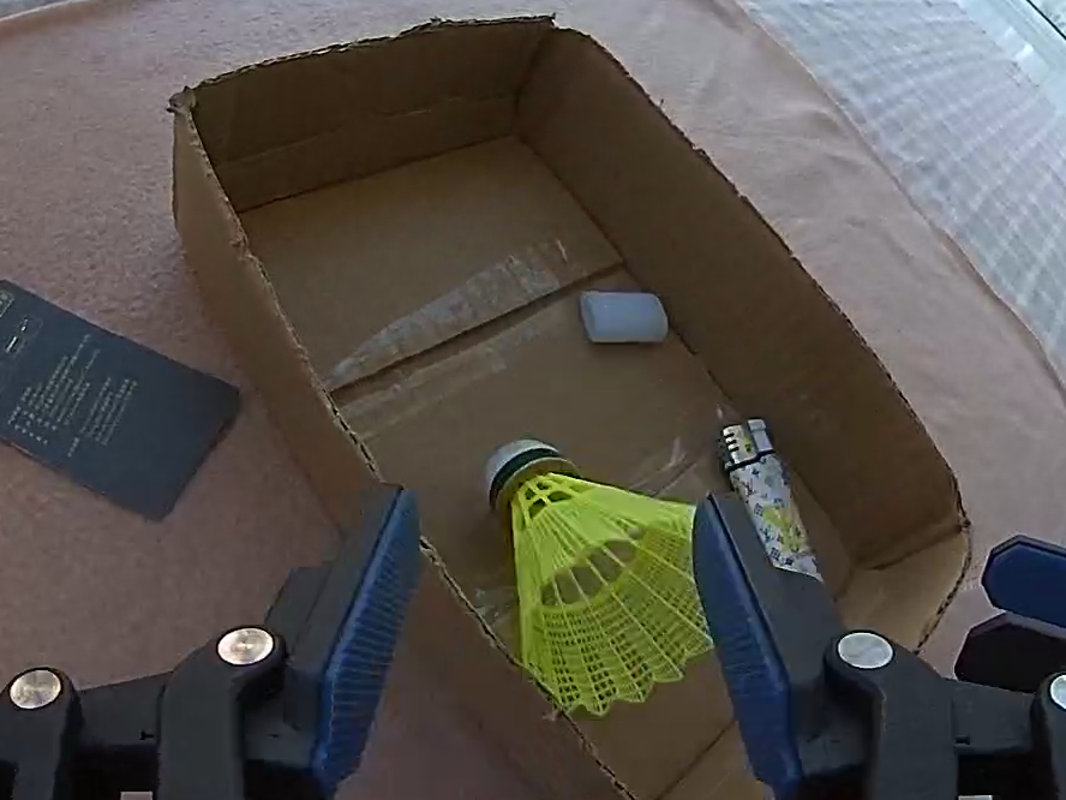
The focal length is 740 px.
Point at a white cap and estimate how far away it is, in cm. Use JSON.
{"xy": [622, 317], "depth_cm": 28.3}
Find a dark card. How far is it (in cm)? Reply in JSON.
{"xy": [85, 399], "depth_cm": 19.6}
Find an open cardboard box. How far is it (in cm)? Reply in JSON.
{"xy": [746, 261], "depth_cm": 27.6}
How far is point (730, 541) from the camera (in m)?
0.100
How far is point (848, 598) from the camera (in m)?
0.257
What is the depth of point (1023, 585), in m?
0.145
